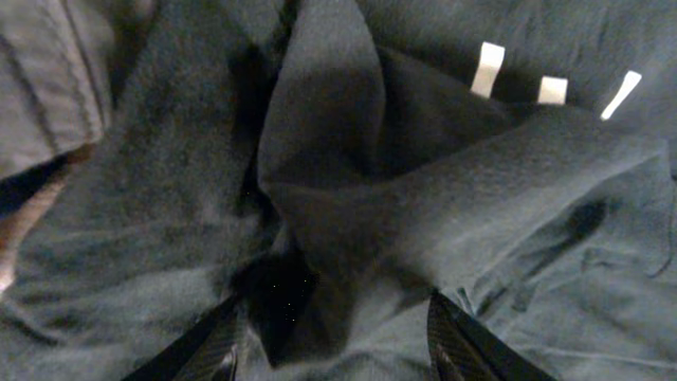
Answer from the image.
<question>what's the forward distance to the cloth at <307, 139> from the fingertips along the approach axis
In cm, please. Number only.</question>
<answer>3.6</answer>
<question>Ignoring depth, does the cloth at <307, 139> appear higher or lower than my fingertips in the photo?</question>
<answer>higher</answer>
